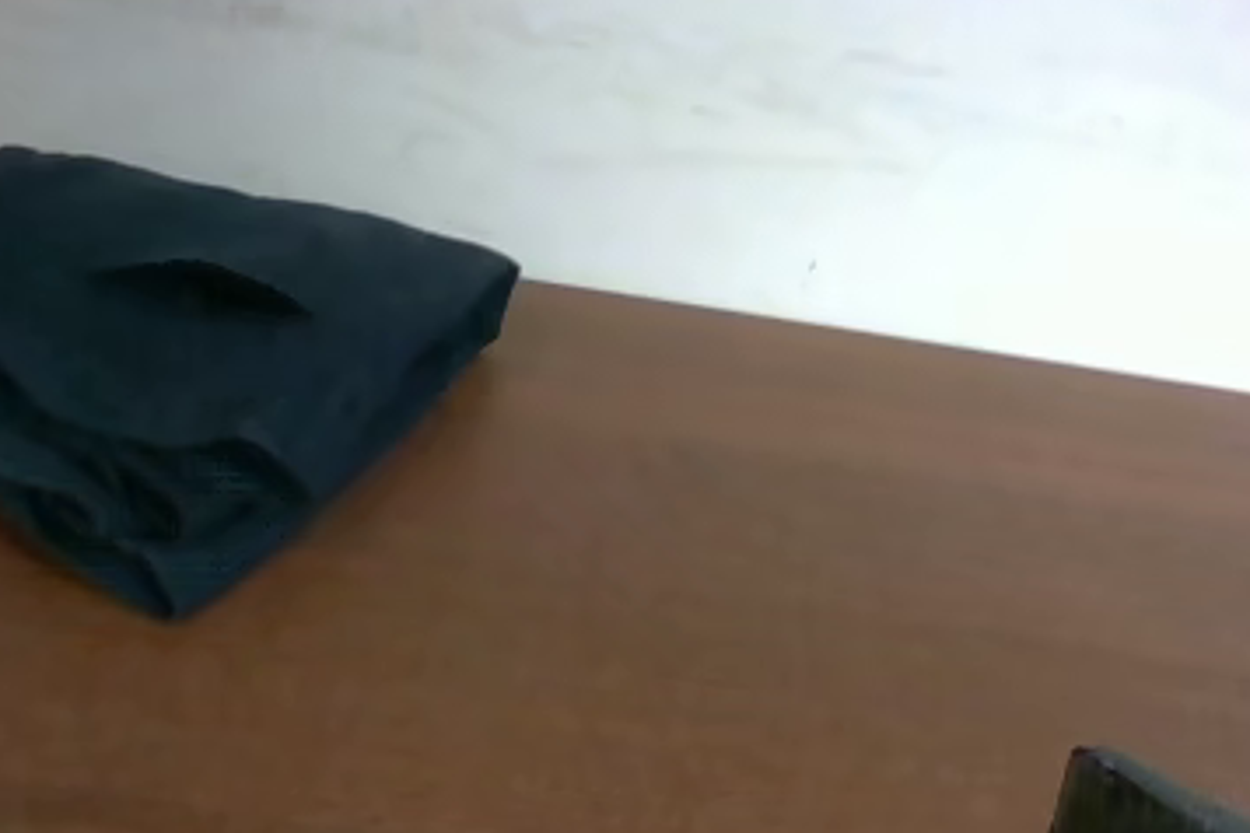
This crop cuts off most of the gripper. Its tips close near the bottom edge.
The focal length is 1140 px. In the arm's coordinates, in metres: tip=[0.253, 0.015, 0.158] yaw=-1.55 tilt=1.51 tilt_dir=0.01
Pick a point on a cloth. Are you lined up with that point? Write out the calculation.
Cloth: pixel (106, 341)
Spot straight below the gripper: below the picture
Gap right in the picture ≈ -0.132 m
Gap up in the picture ≈ 0.315 m
Picture right, in the arm's axes = (cos(yaw), sin(yaw)) = (cos(-1.55), sin(-1.55)) = (0.021, -1.000)
Picture up, in the arm's axes = (-sin(yaw), cos(yaw)) = (1.000, 0.021)
Move = gap right × picture right + gap up × picture up = -0.132 × (0.021, -1.000) + 0.315 × (1.000, 0.021) = (0.312, 0.139) m
Target = tip + move = (0.253, 0.015) + (0.312, 0.139) = (0.565, 0.154) m
Length of the move = √(0.312² + 0.139²) = 0.342 m
Lined up (within 0.02 m)? 0.342 ≥ 0.02, so no
